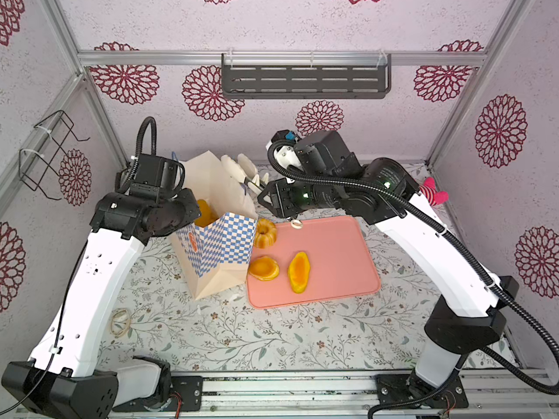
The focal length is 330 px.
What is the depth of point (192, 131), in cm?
118.2
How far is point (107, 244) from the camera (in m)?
0.45
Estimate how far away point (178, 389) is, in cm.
75.5
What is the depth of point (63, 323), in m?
0.40
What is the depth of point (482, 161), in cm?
101.3
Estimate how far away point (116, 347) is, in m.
0.82
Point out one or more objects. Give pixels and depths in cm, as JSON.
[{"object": "round yellow tart bread", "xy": [264, 268], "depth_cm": 90.7}, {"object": "beige rubber band loop", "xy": [112, 315], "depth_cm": 85.8}]
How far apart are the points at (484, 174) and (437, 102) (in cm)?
28.2
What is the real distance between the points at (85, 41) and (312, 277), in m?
0.93
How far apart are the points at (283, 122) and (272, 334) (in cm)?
68.9
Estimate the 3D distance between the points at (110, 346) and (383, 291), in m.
0.74
